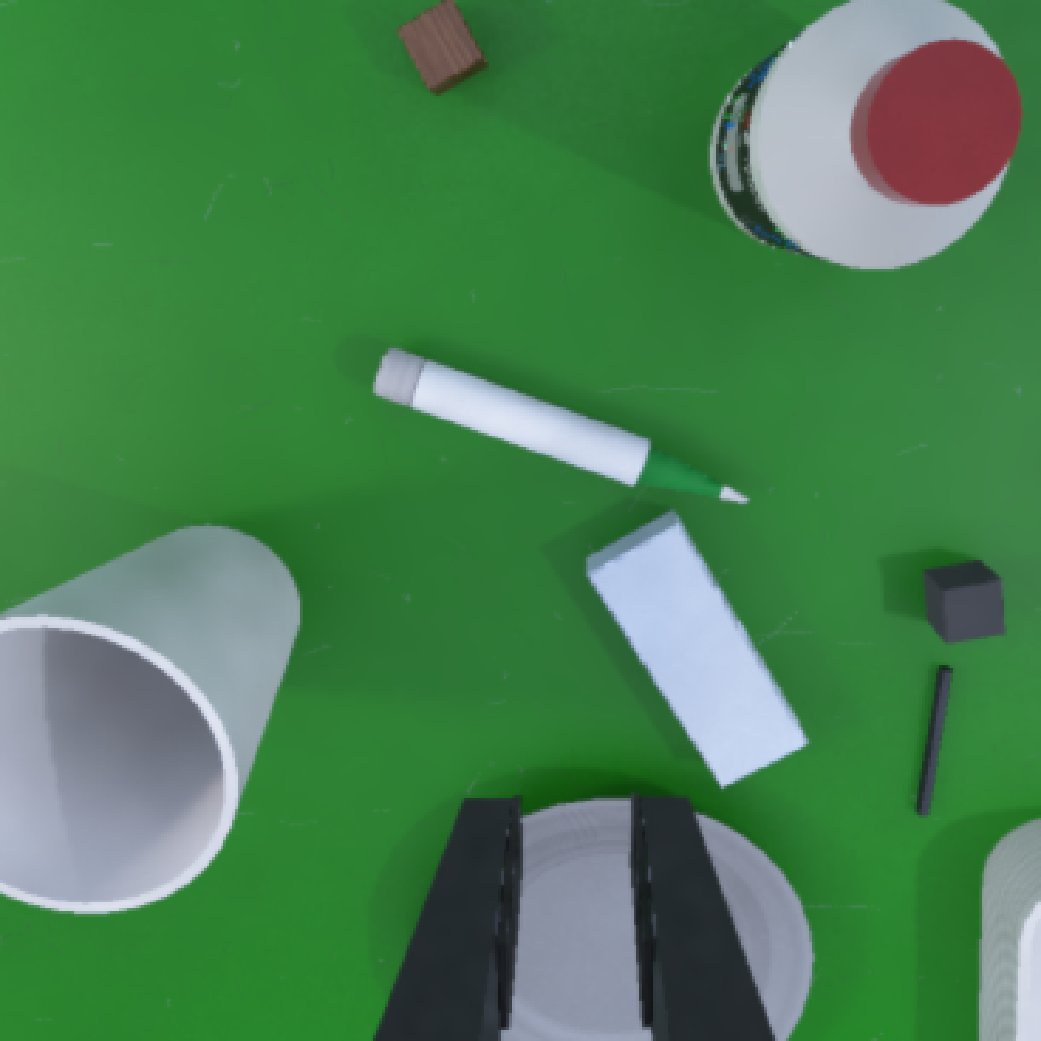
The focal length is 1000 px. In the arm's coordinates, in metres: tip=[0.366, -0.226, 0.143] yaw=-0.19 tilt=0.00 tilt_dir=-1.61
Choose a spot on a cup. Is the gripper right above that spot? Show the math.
Cup: at (100, 728)
Where the gripper would land: (578, 459)
Error right in the image ~ -0.153 m
Error up in the image ~ -0.076 m
Image right, in the arm's axes = (cos(yaw), sin(yaw)) = (cos(-0.19), sin(-0.19)) = (0.982, -0.189)
Image up, in the arm's axes = (-sin(yaw), cos(yaw)) = (0.189, 0.982)
Move = error right * image right + error up * image up = -0.153 * (0.982, -0.189) + (-0.076) * (0.189, 0.982) = (-0.165, -0.046) m
Goal = tip + move = (0.366, -0.226) + (-0.165, -0.046) = (0.201, -0.272) m
Length of the move = sqrt((-0.165)**2 + (-0.046)**2) = 0.171 m
Lined up (within 0.02 m)? 0.171 >= 0.02, so no
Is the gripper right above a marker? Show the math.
Marker: at (538, 425)
Where the gripper would land: (578, 459)
Error right in the image ~ -0.013 m
Error up in the image ~ 0.015 m
Image right, in the arm's axes = (cos(yaw), sin(yaw)) = (cos(-0.19), sin(-0.19)) = (0.982, -0.189)
Image up, in the arm's axes = (-sin(yaw), cos(yaw)) = (0.189, 0.982)
Move = error right * image right + error up * image up = -0.013 * (0.982, -0.189) + 0.015 * (0.189, 0.982) = (-0.010, 0.017) m
Goal = tip + move = (0.366, -0.226) + (-0.010, 0.017) = (0.356, -0.209) m
Length of the move = sqrt((-0.010)**2 + 0.017**2) = 0.01972 m
Lined up (within 0.02 m)? 0.01972 < 0.02, so yes
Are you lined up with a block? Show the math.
Block: at (694, 649)
Where the gripper would land: (578, 459)
Error right in the image ~ 0.040 m
Error up in the image ~ -0.064 m
Image right, in the arm's axes = (cos(yaw), sin(yaw)) = (cos(-0.19), sin(-0.19)) = (0.982, -0.189)
Image up, in the arm's axes = (-sin(yaw), cos(yaw)) = (0.189, 0.982)
Move = error right * image right + error up * image up = 0.040 * (0.982, -0.189) + (-0.064) * (0.189, 0.982) = (0.027, -0.070) m
Goal = tip + move = (0.366, -0.226) + (0.027, -0.070) = (0.393, -0.296) m
Length of the move = sqrt(0.027**2 + (-0.070)**2) = 0.075 m
Lined up (within 0.02 m)? 0.075 >= 0.02, so no
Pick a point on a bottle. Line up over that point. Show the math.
Bottle: at (869, 134)
Where the gripper would land: (578, 459)
Error right in the image ~ 0.057 m
Error up in the image ~ 0.097 m
Image right, in the arm's axes = (cos(yaw), sin(yaw)) = (cos(-0.19), sin(-0.19)) = (0.982, -0.189)
Image up, in the arm's axes = (-sin(yaw), cos(yaw)) = (0.189, 0.982)
Move = error right * image right + error up * image up = 0.057 * (0.982, -0.189) + 0.097 * (0.189, 0.982) = (0.074, 0.084) m
Goal = tip + move = (0.366, -0.226) + (0.074, 0.084) = (0.440, -0.142) m
Length of the move = sqrt(0.074**2 + 0.084**2) = 0.112 m
Lined up before moving (within 0.02 m)? 0.112 >= 0.02, so no
